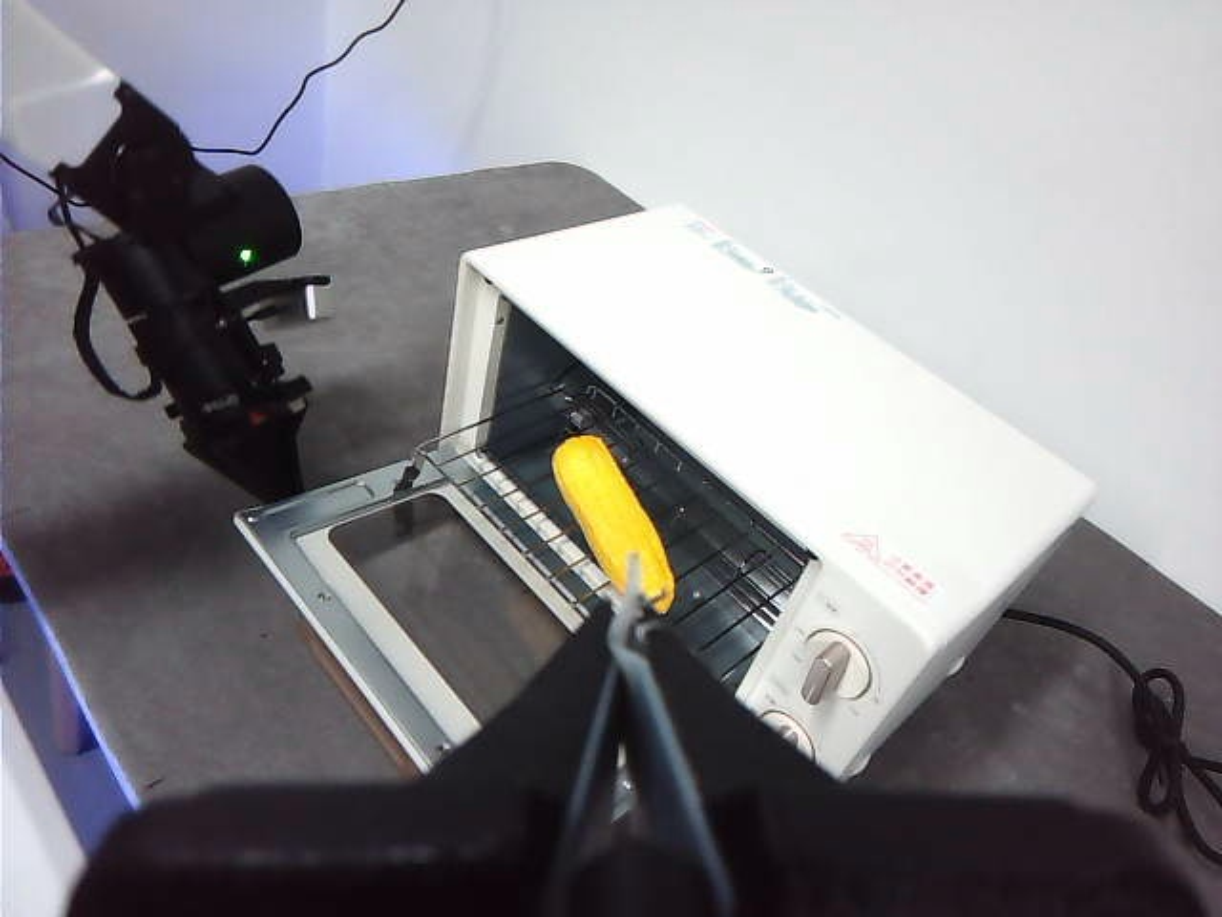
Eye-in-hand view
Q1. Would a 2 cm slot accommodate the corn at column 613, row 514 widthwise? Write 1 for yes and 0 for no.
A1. 0

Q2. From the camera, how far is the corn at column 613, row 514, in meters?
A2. 0.522 m

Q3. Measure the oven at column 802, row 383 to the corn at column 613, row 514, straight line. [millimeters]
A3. 140 mm

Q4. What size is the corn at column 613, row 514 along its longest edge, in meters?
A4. 0.124 m

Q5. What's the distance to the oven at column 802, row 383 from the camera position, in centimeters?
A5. 52.4 cm

